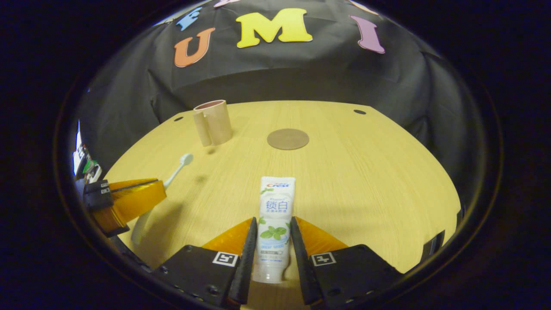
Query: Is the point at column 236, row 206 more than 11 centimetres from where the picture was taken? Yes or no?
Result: Yes
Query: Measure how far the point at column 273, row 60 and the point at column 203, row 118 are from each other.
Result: The distance is about 47 centimetres.
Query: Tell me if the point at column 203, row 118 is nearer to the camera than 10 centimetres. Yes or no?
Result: No
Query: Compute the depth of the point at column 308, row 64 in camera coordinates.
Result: Close to 44 centimetres.
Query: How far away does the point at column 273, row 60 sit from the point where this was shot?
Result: Estimated at 45 centimetres.
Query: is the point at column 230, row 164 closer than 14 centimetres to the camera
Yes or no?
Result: No
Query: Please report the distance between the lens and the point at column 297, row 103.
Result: Close to 55 centimetres.
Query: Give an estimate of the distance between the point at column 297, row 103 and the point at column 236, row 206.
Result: Around 53 centimetres, point to point.
